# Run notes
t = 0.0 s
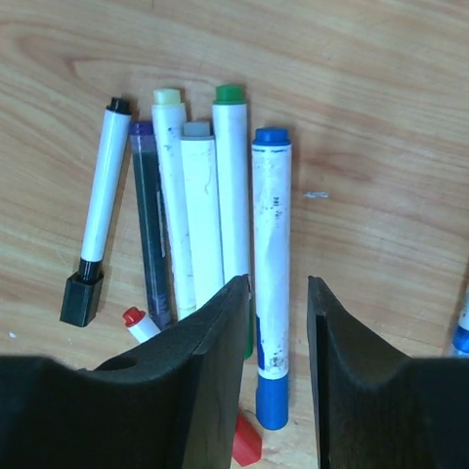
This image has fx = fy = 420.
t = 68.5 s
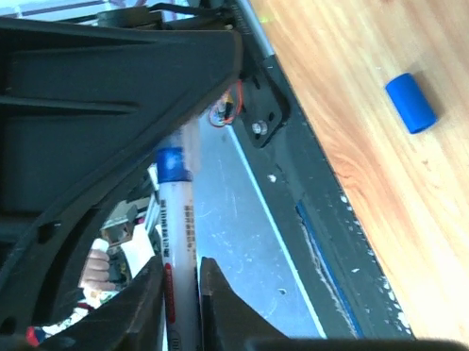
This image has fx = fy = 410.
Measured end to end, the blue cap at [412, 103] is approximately 1.2 inches.
